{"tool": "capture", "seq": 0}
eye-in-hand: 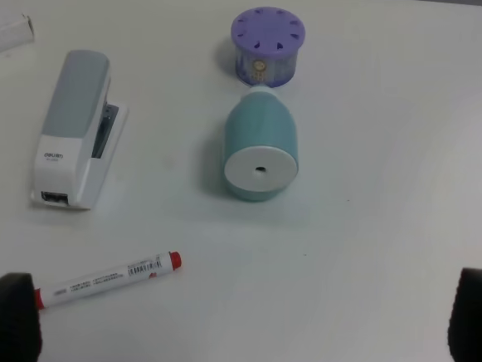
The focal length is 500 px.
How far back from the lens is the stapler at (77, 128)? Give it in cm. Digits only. 41.8
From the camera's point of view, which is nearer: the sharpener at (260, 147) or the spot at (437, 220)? sharpener at (260, 147)
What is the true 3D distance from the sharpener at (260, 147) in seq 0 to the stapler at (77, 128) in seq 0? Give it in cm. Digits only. 15.8
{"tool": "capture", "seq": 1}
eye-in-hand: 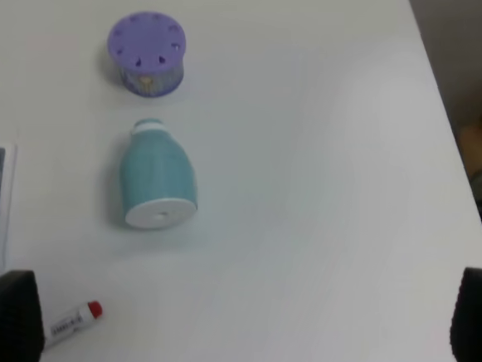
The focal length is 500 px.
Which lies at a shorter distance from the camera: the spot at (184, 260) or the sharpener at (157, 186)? sharpener at (157, 186)
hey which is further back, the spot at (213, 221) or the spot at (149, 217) spot at (213, 221)
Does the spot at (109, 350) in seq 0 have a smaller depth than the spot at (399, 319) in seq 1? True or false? true
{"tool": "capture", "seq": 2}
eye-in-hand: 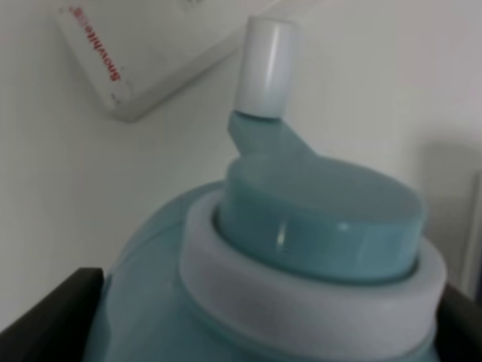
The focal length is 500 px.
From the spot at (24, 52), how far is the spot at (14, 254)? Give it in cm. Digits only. 13.0
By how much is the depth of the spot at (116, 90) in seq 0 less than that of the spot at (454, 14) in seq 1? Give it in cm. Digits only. 32.6
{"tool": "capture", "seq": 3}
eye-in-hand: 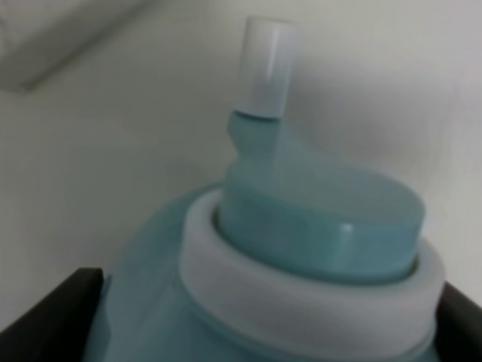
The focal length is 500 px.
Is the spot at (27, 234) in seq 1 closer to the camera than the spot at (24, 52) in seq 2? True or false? false
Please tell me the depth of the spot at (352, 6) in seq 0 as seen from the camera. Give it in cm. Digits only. 64.3
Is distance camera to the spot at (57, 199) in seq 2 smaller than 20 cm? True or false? false
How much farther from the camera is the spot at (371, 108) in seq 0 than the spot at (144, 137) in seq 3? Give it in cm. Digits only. 37.6
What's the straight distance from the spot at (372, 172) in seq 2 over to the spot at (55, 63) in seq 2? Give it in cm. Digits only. 20.5
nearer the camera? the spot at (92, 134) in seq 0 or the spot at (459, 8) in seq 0 spot at (92, 134) in seq 0
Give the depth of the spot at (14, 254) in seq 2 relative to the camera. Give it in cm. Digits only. 32.4
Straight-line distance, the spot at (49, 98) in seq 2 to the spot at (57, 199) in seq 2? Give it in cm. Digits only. 6.4
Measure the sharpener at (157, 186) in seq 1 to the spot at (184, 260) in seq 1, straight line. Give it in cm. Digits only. 9.5
